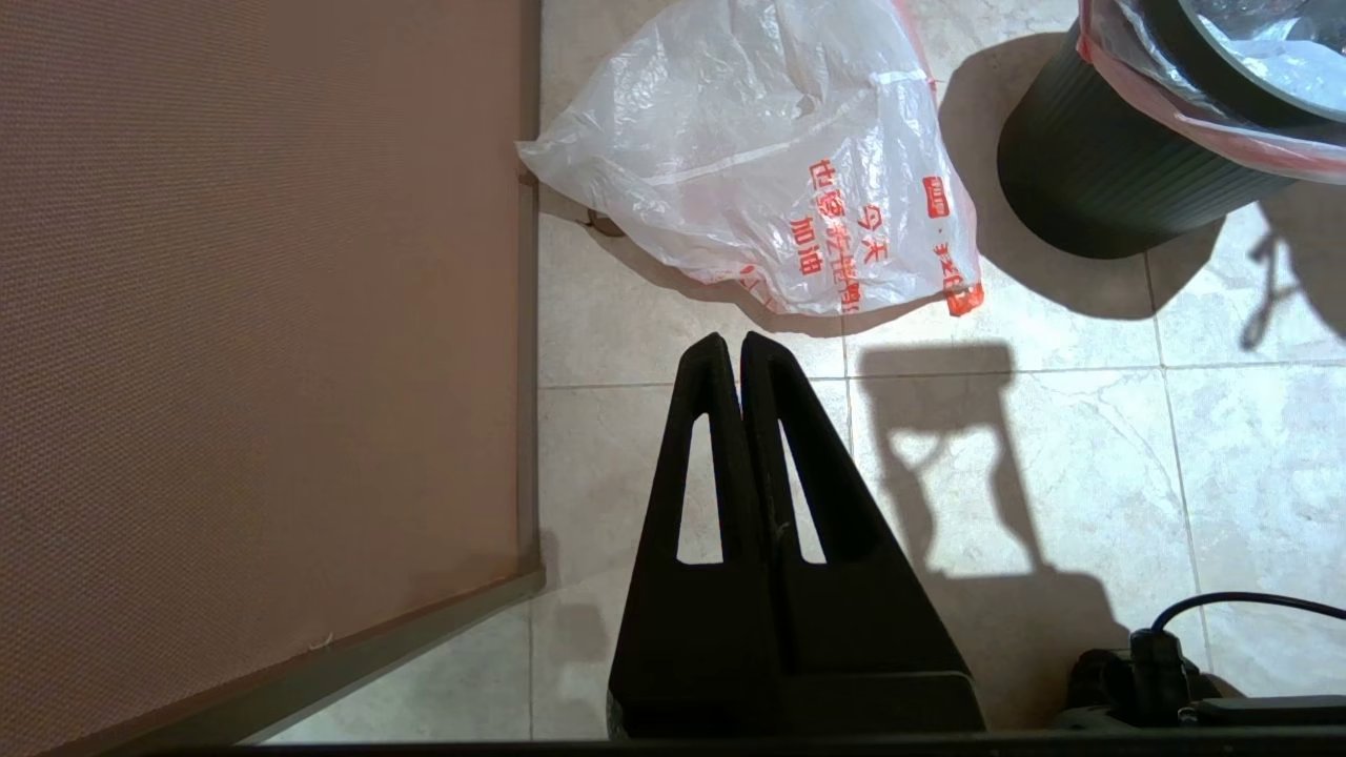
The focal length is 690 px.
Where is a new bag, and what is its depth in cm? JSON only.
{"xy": [778, 158], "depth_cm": 60.6}
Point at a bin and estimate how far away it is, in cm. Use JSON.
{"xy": [1095, 179], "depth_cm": 57.1}
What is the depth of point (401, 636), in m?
0.392
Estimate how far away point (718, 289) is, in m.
0.693
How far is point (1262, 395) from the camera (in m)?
0.650
